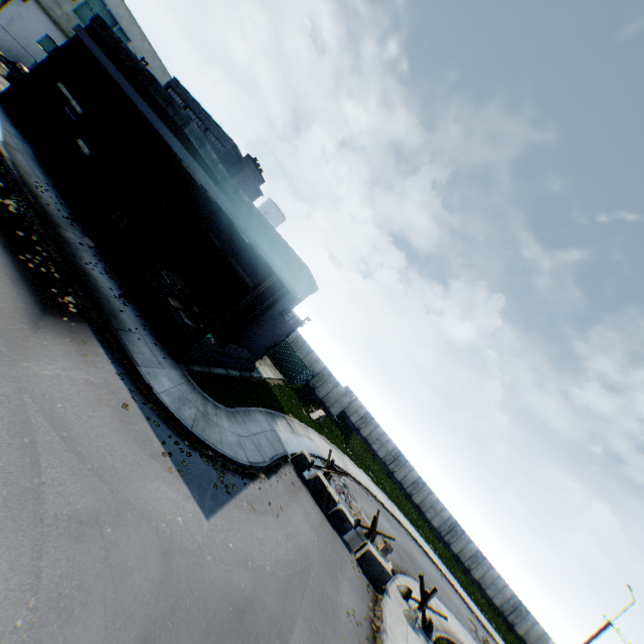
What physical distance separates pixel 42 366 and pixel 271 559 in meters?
8.36

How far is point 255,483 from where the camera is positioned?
12336 mm

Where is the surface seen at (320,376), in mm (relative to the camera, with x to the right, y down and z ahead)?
(-172, 6259, 36750)

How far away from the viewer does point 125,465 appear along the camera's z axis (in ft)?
25.3

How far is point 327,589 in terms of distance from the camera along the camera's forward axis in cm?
1144

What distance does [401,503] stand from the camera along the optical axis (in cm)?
3653

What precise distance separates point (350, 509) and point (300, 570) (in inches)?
402

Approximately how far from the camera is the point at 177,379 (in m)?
12.4

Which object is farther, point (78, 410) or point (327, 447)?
point (327, 447)

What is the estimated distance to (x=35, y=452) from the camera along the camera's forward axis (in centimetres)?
612

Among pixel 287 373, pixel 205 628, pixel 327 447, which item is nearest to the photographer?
pixel 205 628

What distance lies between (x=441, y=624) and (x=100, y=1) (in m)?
48.3

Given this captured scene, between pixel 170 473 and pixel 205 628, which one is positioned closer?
pixel 205 628

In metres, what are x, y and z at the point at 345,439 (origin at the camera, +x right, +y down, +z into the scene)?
(2.56, 12.71, 34.91)

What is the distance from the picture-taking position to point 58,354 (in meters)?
8.40

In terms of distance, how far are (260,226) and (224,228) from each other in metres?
2.13

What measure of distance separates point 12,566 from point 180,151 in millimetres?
13903

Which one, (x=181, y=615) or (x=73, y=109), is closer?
(x=181, y=615)

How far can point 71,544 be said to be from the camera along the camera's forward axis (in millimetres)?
5543

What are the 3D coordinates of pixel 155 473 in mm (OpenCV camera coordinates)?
(-4315, 3924, 8344)

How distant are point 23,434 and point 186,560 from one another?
435cm

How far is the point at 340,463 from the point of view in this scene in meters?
25.6

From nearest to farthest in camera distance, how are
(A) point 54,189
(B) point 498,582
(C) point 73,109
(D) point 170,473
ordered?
(D) point 170,473
(A) point 54,189
(C) point 73,109
(B) point 498,582
